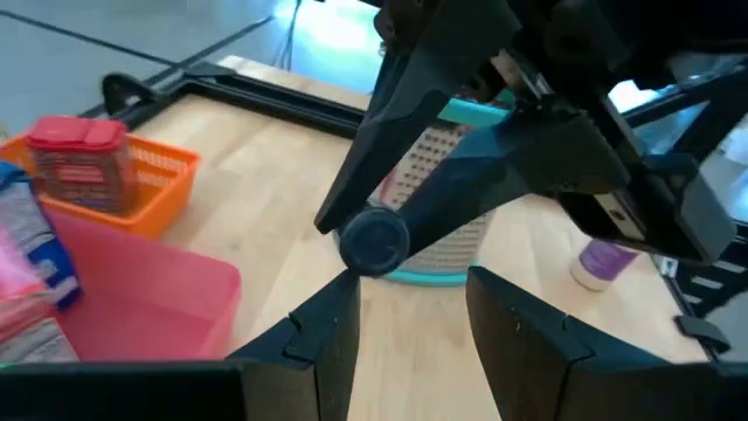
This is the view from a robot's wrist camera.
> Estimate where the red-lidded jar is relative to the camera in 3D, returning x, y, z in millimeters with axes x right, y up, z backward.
(-254, 58, -317)
